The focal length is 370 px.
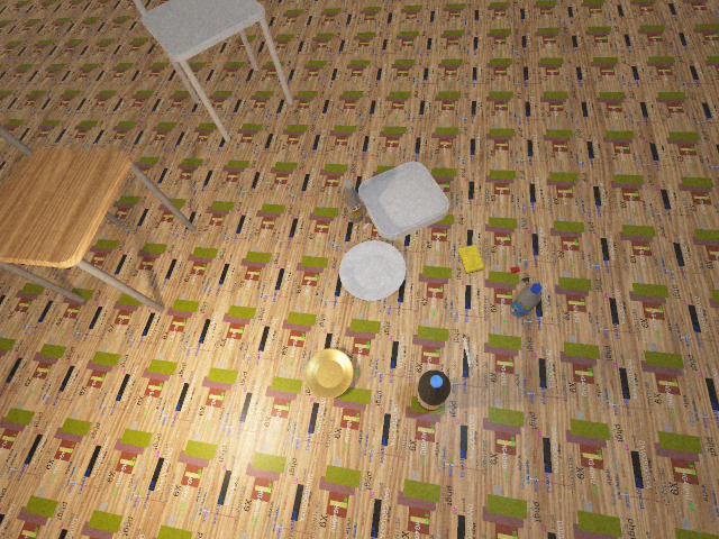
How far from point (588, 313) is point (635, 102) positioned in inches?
42.84

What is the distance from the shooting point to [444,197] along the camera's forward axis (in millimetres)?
1538

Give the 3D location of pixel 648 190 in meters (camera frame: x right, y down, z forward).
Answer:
(1.152, -0.315, 1.479)

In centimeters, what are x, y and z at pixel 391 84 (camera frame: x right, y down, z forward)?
(16.6, -95.7, 192.4)

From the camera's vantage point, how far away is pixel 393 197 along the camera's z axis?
63.24 inches

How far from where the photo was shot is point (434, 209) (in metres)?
1.554

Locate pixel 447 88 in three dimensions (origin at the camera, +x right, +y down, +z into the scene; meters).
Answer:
(0.443, -0.911, 1.865)

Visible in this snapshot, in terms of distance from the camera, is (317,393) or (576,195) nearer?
(317,393)

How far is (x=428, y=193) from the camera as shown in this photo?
159.3 centimetres

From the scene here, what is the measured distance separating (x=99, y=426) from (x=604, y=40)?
9.257ft

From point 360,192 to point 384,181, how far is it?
13.0cm

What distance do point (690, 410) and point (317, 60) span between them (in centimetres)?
224.4

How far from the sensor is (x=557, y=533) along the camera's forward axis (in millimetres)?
1038

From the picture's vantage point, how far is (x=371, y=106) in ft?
6.143

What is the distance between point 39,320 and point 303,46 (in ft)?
6.270

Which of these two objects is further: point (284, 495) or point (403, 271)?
point (403, 271)

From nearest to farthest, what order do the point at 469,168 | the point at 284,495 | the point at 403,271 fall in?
the point at 284,495 < the point at 403,271 < the point at 469,168

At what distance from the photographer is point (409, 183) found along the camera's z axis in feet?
5.341

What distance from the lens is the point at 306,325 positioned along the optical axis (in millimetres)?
1399

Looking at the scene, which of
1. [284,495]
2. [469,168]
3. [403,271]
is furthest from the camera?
[469,168]

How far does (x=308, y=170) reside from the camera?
5.692ft

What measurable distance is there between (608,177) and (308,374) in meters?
1.430

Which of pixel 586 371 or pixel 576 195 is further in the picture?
pixel 576 195
